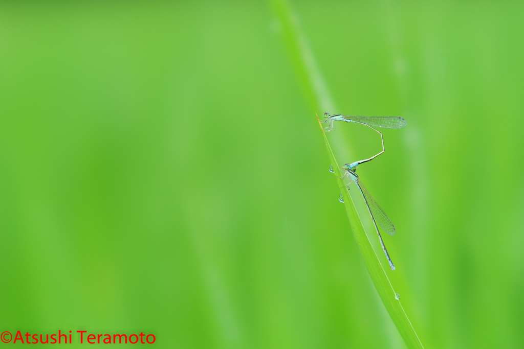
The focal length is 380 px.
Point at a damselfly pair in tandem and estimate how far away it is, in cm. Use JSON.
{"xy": [355, 178], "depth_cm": 10.1}
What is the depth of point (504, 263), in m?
0.100
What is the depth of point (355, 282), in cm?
9.6
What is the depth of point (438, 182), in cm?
10.6
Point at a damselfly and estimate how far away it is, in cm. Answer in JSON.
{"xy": [371, 209], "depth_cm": 9.8}
